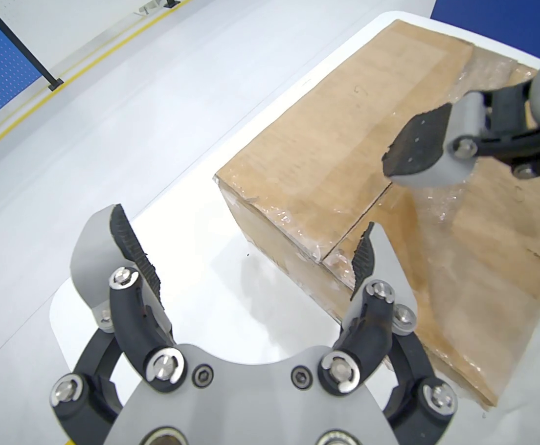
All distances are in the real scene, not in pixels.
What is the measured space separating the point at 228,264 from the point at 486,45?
71.8cm

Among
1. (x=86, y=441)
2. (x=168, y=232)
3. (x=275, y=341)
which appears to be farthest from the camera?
(x=168, y=232)

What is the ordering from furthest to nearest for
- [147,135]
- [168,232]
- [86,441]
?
1. [147,135]
2. [168,232]
3. [86,441]

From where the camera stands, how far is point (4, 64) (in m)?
1.480

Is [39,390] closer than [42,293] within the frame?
Yes

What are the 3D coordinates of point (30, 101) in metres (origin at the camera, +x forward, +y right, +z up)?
(1.795, -2.186, 1.101)

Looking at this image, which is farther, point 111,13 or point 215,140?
point 111,13

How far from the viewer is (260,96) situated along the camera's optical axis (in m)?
1.486

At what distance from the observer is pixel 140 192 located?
1256 mm

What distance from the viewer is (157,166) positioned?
132.2cm

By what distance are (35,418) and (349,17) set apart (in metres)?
3.082

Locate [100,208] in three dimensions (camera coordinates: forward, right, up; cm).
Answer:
(123.9, -96.7, 7.8)

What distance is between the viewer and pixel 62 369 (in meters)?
0.917

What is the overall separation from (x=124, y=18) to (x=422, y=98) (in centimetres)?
308.3

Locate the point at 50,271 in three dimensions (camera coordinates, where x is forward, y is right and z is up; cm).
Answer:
(110.6, -115.7, -26.1)

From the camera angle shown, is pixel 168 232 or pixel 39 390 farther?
pixel 39 390

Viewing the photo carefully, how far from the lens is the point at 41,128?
1627mm

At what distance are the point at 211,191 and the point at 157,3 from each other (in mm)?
3083

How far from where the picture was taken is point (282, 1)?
1.995 meters

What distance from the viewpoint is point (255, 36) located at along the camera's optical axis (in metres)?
1.796

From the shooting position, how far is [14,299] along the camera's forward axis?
1055 mm

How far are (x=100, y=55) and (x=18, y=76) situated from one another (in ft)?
2.356

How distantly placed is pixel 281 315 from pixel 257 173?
19.3 cm
